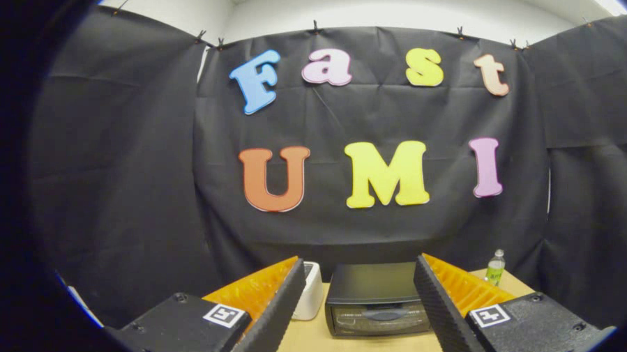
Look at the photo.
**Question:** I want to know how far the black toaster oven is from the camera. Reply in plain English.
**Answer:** Roughly 449 millimeters.

